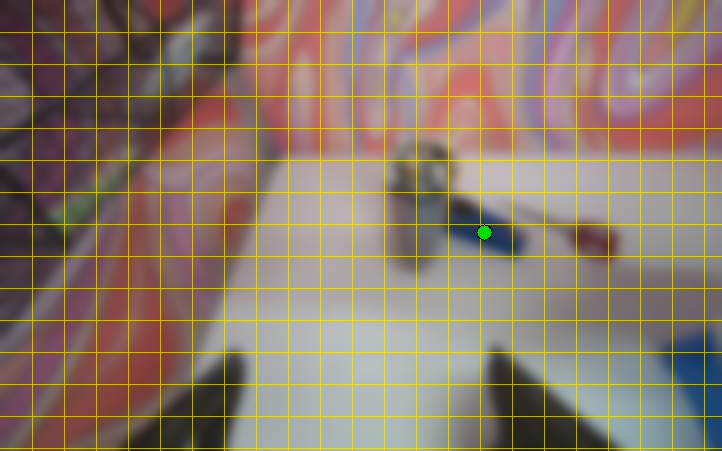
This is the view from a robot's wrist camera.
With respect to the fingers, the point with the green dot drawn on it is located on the right.
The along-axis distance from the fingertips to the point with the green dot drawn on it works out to 29.2 centimeters.
